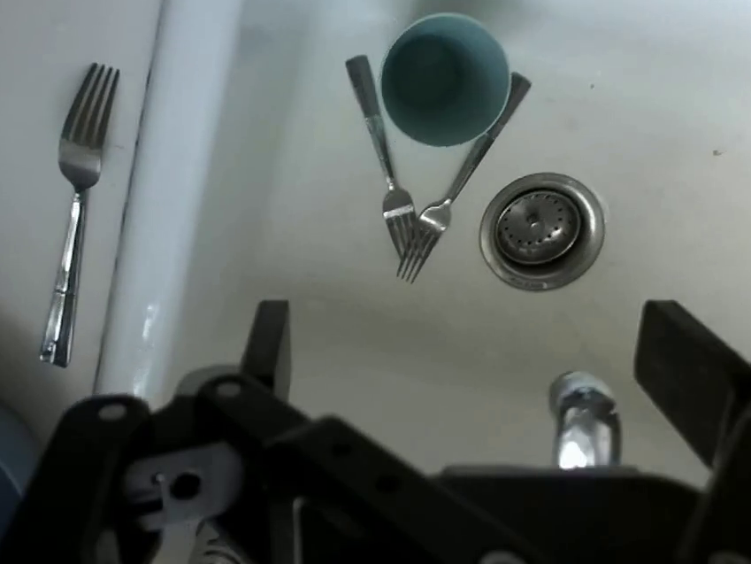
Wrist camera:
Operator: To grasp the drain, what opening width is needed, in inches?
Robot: Just about 4.5 inches.
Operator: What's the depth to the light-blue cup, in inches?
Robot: Estimated at 21.1 inches.
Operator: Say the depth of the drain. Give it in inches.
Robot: Around 24.3 inches.
